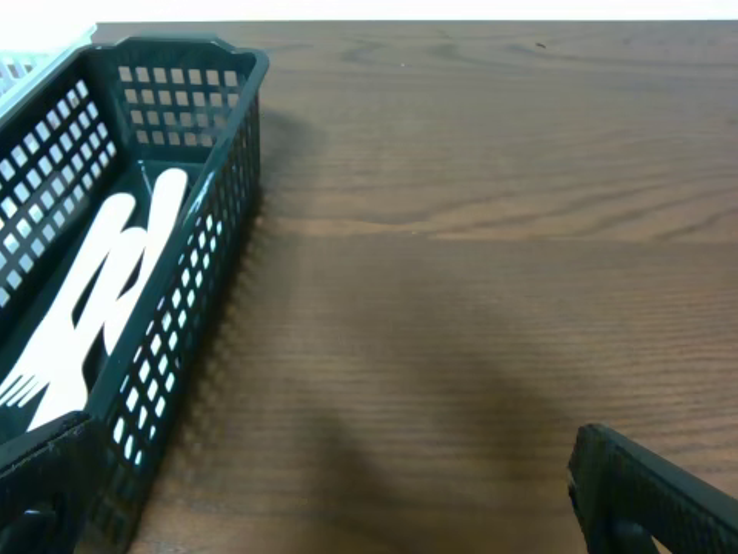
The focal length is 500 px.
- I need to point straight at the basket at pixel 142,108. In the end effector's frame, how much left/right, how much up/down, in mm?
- 132 millimeters left, 34 millimeters up.
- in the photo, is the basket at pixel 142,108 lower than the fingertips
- No.
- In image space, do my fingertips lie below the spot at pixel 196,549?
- No.
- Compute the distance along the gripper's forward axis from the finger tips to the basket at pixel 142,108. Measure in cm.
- 28.2 centimeters.
